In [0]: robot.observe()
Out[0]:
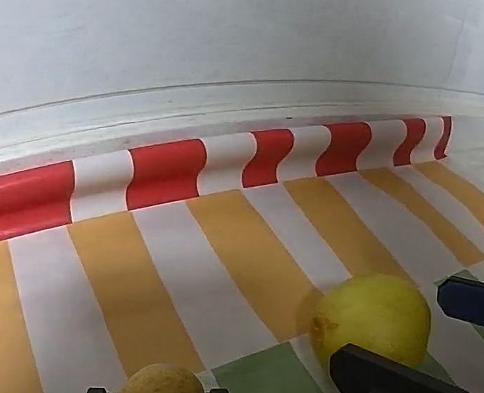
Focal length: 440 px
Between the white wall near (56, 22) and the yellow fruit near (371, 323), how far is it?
19 centimeters
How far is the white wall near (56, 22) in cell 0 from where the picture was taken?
19 centimeters
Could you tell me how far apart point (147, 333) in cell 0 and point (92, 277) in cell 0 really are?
4 centimeters
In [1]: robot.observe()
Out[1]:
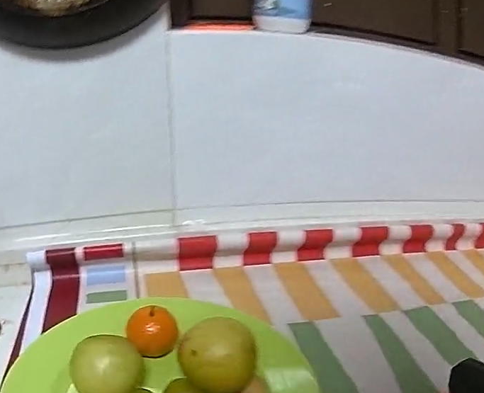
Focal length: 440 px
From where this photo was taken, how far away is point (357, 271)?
48 centimeters
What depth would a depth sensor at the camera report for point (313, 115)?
46 centimeters
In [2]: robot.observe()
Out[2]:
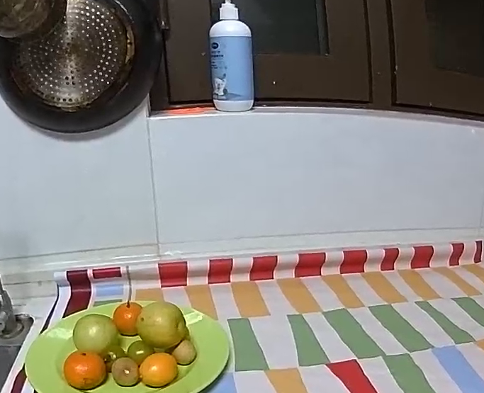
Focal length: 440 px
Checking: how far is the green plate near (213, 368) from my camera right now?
40 centimeters
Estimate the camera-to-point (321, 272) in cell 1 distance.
47 centimeters
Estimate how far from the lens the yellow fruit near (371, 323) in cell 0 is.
15 centimeters
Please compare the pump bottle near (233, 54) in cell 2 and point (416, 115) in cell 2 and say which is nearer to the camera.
the pump bottle near (233, 54) in cell 2
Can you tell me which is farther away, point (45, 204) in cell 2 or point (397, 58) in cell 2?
point (397, 58) in cell 2
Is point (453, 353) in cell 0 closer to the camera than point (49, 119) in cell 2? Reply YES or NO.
YES
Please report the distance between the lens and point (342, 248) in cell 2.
67 centimeters
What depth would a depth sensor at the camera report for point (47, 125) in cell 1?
39 centimeters
